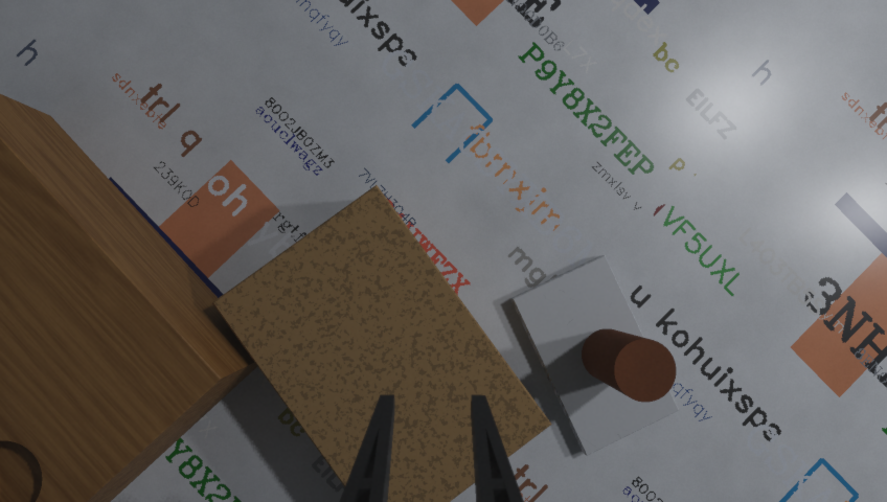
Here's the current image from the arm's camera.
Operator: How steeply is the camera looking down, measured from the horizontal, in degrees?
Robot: about 87 degrees
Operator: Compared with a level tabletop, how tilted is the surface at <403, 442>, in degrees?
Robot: about 0 degrees
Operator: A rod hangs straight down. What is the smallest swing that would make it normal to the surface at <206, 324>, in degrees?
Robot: about 90 degrees
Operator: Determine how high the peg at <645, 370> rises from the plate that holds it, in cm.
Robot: about 5.3 cm
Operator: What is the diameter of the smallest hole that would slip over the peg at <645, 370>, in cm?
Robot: about 2.7 cm
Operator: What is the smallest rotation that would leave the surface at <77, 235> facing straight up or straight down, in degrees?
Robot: about 0 degrees
